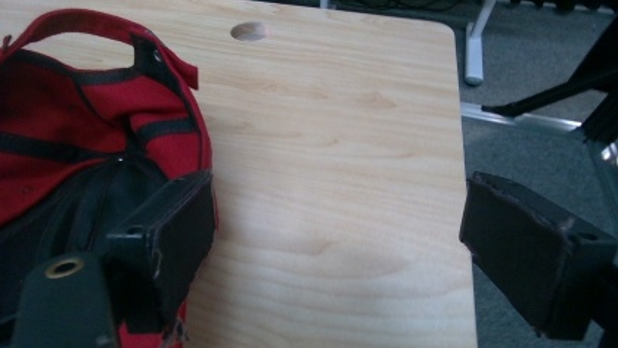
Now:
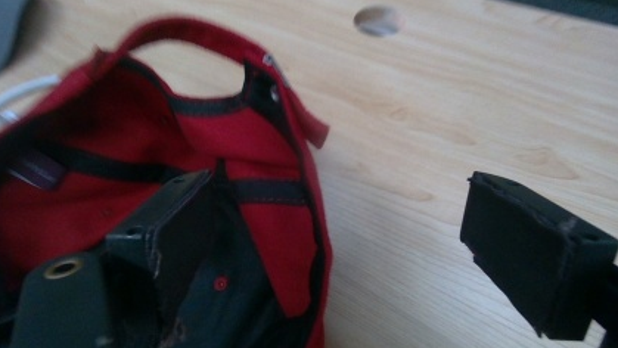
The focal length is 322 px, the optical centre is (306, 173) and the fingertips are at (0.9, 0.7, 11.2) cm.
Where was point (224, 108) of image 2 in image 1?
[122, 76]
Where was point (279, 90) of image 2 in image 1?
[160, 51]
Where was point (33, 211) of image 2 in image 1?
out of view
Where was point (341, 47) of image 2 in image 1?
[223, 51]
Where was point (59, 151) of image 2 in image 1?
out of view
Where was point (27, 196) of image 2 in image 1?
out of view
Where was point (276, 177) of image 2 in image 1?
[170, 118]
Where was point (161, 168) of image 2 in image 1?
[75, 149]
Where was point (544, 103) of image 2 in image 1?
[372, 67]
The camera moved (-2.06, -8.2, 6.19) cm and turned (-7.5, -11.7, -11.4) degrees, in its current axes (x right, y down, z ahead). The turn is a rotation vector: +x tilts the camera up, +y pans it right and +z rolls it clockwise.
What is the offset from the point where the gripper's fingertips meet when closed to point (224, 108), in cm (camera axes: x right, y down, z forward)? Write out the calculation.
Match in image 1: (122, 76)
Lens distortion: small
Corrected for the turn = (122, 76) rotated by (7.5, 11.7, 11.4) degrees = (219, 11)
Parallax in y = 11 - 108 = -97 px
Pixels from centre = 11 - 173 = -162 px
Depth = (focal length * move down - pixels from centre * move ahead) / parallax = (322 * (-8.2) - (-162) * 6.19) / (-97) = (-2640.4 - (-1002.78)) / (-97) = -1637.62 / (-97) = 16.9 cm
Right of the camera = (x - centre x) * depth / focal length = (224 - 306) * 16.9 / 322 = -4.3 cm
Down from the camera = (y - centre y) * depth / focal length = (108 - 173) * 16.9 / 322 = -3.4 cm
Offset = (right, down, depth) - fingertips = (-4.3, -3.4, 16.9) - (0.9, 0.7, 11.2) = (-5.2, -4.1, 5.7) cm
If I closed now, would that point be between the fingertips? no
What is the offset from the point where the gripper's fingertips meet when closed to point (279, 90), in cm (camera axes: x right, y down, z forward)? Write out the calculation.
Match in image 1: (160, 51)
Lens distortion: small
Corrected for the turn = (160, 51) rotated by (7.5, 11.7, 11.4) degrees = (257, -11)
Parallax in y = -11 - 90 = -101 px
Pixels from centre = -11 - 173 = -184 px
Depth = (focal length * move down - pixels from centre * move ahead) / parallax = (322 * (-8.2) - (-184) * 6.19) / (-101) = (-2640.4 - (-1138.96)) / (-101) = -1501.44 / (-101) = 14.9 cm
Right of the camera = (x - centre x) * depth / focal length = (279 - 306) * 14.9 / 322 = -1.2 cm
Down from the camera = (y - centre y) * depth / focal length = (90 - 173) * 14.9 / 322 = -3.8 cm
Offset = (right, down, depth) - fingertips = (-1.2, -3.8, 14.9) - (0.9, 0.7, 11.2) = (-2.1, -4.5, 3.7) cm
If I closed now, would that point be between the fingertips? no
